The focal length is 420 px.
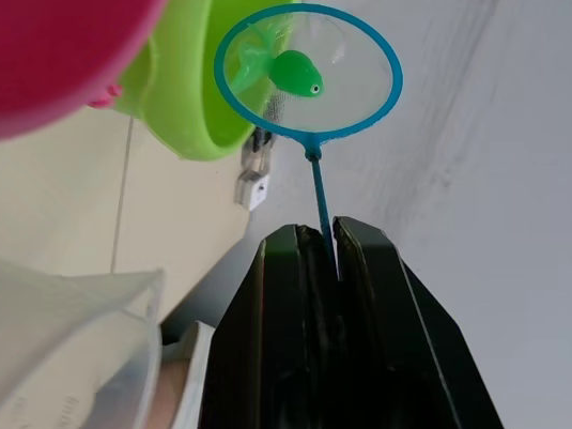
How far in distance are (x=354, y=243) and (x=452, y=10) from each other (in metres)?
0.563

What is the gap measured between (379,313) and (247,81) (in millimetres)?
132

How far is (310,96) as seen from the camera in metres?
0.169

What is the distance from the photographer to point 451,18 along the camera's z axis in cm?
53.0

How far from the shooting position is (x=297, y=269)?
7.1 centimetres

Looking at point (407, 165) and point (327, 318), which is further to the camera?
point (407, 165)

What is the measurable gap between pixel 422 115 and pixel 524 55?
14.3 centimetres

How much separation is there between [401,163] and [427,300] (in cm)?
58.5

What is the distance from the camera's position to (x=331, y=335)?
0.067 meters

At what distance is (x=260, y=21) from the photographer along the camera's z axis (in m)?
0.176

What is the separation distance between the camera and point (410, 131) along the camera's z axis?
60.6cm

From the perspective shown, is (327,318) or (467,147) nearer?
(327,318)

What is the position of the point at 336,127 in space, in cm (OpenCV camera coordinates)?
(1.9, -3.4, 16.2)

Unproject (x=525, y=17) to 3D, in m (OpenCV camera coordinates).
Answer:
(0.298, -0.245, 0.509)

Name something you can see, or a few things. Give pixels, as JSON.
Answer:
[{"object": "net", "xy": [309, 73]}]

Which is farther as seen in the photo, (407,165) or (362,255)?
(407,165)

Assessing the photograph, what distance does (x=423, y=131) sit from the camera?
60.0cm

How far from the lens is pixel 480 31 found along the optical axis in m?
0.527
